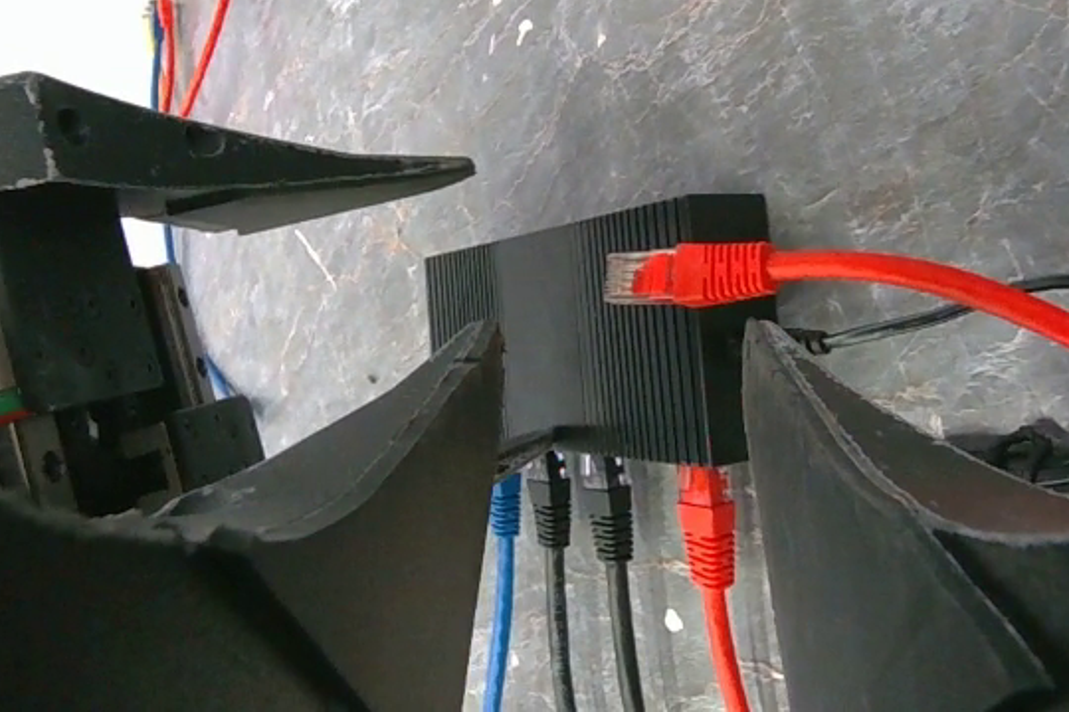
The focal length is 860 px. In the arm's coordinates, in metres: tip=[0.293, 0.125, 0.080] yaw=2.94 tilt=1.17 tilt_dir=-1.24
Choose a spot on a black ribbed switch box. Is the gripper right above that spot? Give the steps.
Black ribbed switch box: pixel (618, 370)
Going straight down, the gripper lands at: (874, 319)
Gap right in the picture ~ -0.061 m
Gap up in the picture ~ -0.016 m
Picture right, in the arm's axes = (cos(yaw), sin(yaw)) = (cos(2.94), sin(2.94)) = (-0.980, 0.200)
Picture up, in the arm's axes = (-sin(yaw), cos(yaw)) = (-0.200, -0.980)
Move = gap right * picture right + gap up * picture up = -0.061 * (-0.980, 0.200) + (-0.016) * (-0.200, -0.980) = (0.063, 0.003) m
Goal = tip + move = (0.293, 0.125) + (0.063, 0.003) = (0.356, 0.128) m
Distance to move = sqrt(0.063**2 + 0.003**2) = 0.063 m
Lined up (within 0.02 m)? 0.063 >= 0.02, so no
